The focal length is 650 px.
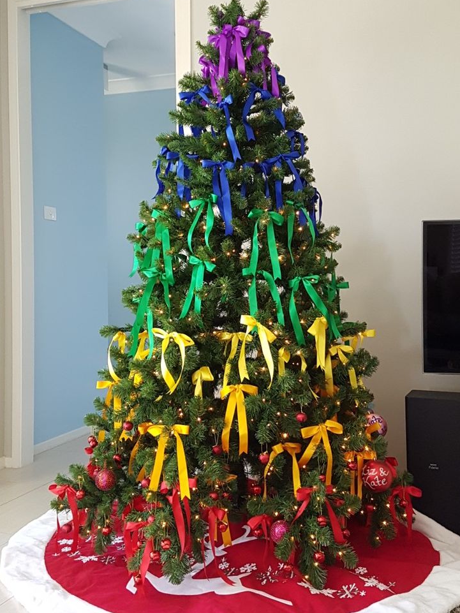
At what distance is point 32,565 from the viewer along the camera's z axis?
2035mm

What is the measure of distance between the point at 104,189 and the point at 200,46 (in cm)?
242

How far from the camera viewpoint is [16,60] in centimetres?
332

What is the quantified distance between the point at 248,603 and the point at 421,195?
6.02ft

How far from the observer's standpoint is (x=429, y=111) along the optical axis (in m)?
2.78

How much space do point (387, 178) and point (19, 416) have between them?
2167mm

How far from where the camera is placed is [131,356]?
6.86ft

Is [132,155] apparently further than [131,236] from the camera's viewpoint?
Yes

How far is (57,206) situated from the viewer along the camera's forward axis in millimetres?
3844

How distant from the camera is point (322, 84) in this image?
291cm

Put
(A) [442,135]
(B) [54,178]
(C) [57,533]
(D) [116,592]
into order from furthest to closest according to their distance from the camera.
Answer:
(B) [54,178] → (A) [442,135] → (C) [57,533] → (D) [116,592]

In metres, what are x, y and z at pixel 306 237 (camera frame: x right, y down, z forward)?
(0.25, -0.22, 2.09)

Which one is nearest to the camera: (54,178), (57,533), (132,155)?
(57,533)

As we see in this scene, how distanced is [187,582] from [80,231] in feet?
8.78

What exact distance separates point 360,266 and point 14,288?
5.78 ft

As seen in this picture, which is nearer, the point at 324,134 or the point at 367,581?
the point at 367,581

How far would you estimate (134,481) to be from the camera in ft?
6.63

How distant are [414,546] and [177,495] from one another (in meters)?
0.86

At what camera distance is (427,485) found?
2375 mm

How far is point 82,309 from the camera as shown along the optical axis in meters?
4.17

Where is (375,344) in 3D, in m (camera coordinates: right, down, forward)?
(0.65, 0.17, 2.89)

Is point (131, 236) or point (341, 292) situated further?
point (341, 292)

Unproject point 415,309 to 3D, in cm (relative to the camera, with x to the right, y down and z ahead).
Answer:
(81, 1, 283)
